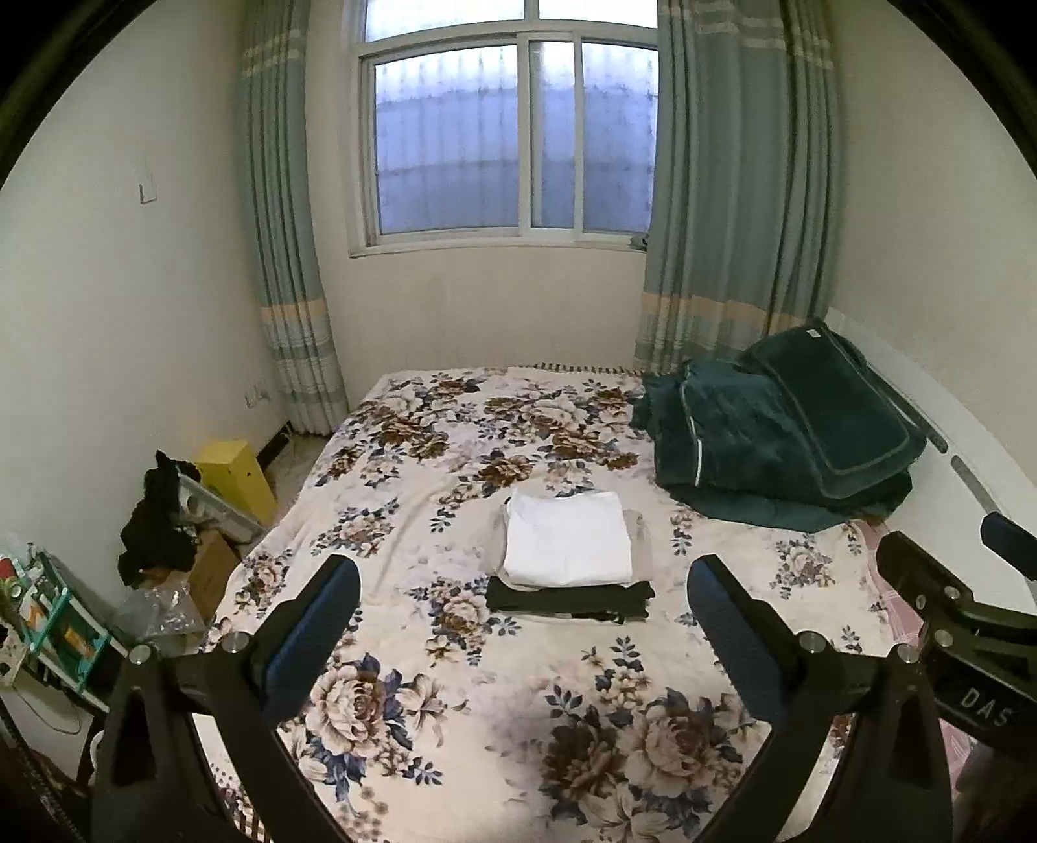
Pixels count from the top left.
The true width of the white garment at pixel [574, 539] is 22.3 cm.
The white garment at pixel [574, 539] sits 69.1 cm from the camera.
